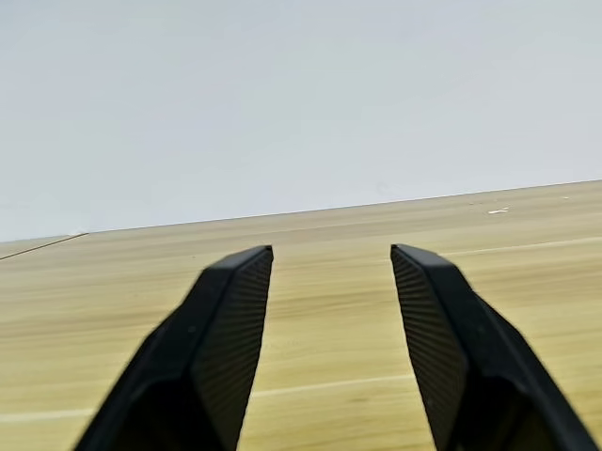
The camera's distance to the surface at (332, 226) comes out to 19.8 inches.
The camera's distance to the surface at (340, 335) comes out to 8.9 inches.
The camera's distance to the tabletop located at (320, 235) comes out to 18.7 inches.
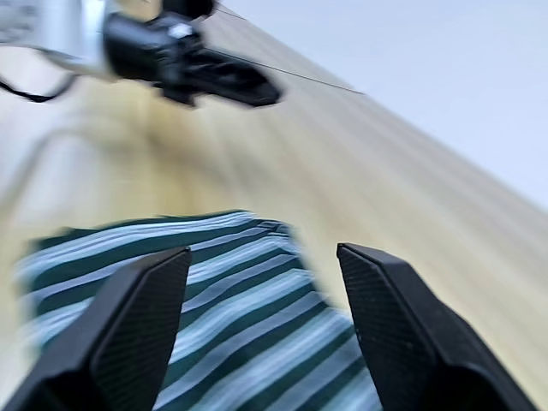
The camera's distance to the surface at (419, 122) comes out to 25.1 inches.
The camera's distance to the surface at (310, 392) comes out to 6.1 inches.
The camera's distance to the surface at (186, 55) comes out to 8.4 inches.
